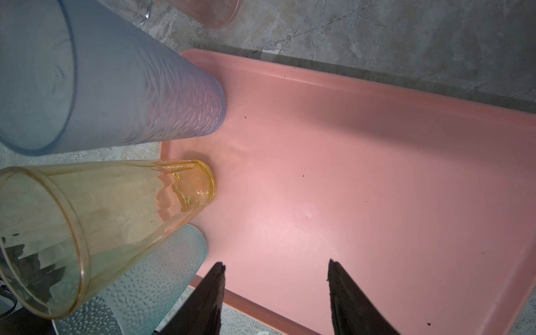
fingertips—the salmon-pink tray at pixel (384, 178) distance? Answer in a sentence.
It's 142 mm.
